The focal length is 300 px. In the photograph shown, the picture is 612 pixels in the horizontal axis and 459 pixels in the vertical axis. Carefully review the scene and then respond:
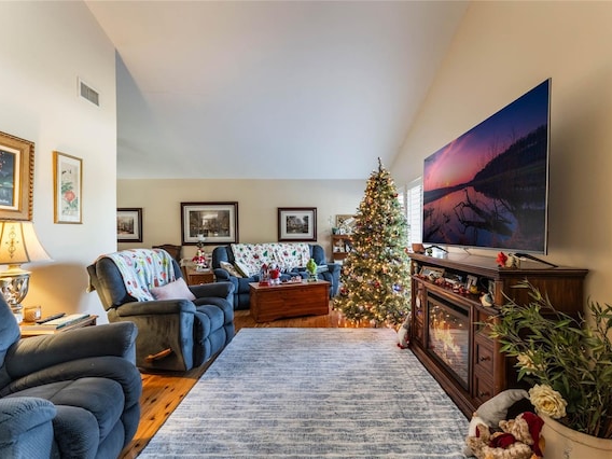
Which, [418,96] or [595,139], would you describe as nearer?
[595,139]

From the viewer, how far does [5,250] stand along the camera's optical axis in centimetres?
206

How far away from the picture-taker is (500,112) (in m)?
2.07

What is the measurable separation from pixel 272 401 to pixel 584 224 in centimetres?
241

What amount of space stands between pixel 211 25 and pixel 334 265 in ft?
14.0

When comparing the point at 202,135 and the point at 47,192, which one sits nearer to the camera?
the point at 47,192

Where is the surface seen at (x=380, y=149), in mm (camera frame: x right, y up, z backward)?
(1430, 1516, -5596)

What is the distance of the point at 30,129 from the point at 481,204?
12.2ft

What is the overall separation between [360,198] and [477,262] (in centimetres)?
482

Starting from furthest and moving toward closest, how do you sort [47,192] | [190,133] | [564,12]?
[190,133] → [47,192] → [564,12]

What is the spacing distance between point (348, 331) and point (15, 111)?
3.86 metres

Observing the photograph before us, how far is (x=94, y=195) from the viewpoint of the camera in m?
3.43

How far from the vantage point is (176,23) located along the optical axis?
331 cm

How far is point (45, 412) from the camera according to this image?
1203mm

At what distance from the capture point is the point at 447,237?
2.75 metres

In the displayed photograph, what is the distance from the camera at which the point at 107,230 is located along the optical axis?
11.9 ft

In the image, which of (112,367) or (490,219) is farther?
(490,219)

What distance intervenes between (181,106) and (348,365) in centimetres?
419

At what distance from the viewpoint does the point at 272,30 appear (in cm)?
339

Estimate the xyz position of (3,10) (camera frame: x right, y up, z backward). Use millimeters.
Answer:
(-2241, 1633, -2357)

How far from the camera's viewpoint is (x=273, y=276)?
4670mm

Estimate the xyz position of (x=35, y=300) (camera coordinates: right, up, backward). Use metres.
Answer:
(-2.35, -0.62, -2.74)

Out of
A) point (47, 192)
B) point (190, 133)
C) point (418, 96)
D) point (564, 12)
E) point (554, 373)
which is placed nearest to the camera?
point (554, 373)
